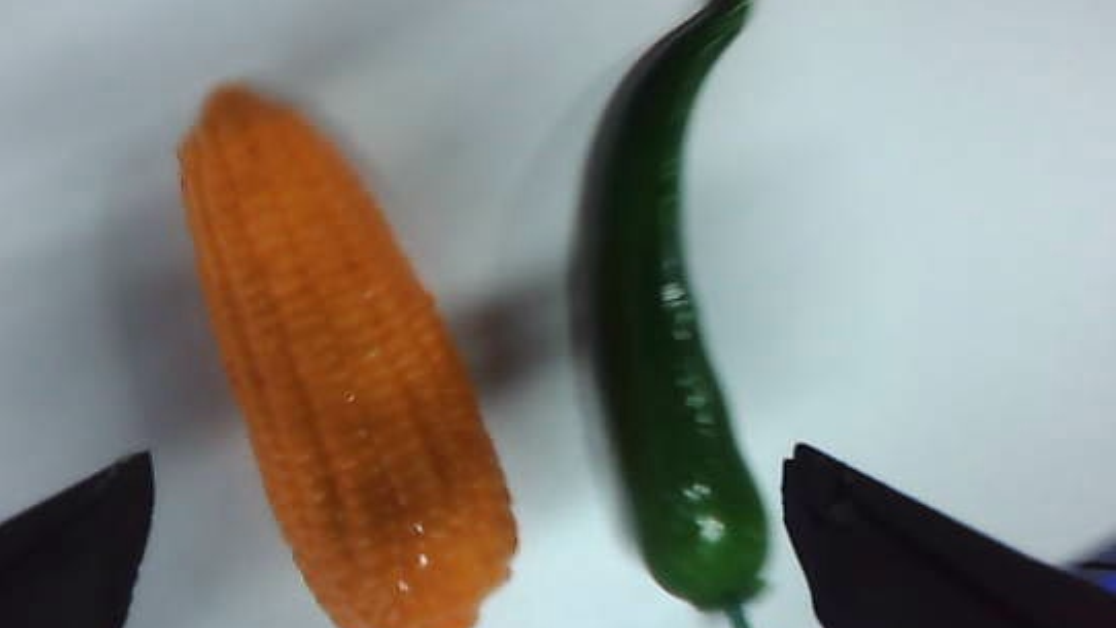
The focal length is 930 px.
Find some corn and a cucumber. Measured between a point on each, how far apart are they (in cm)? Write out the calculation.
Corn: at (349, 373), depth ≈ 18.8 cm
Cucumber: at (666, 330), depth ≈ 22.2 cm
Gap in the image plane ≈ 7.1 cm
Depth gap = 22.2 - 18.8 = 3.4 cm
Distance = √(gap in the image plane² + depth gap²) = √(7.1² + 3.4²) = 7.9 cm
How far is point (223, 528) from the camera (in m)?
0.24
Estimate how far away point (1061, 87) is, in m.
0.26
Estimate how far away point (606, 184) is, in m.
0.24
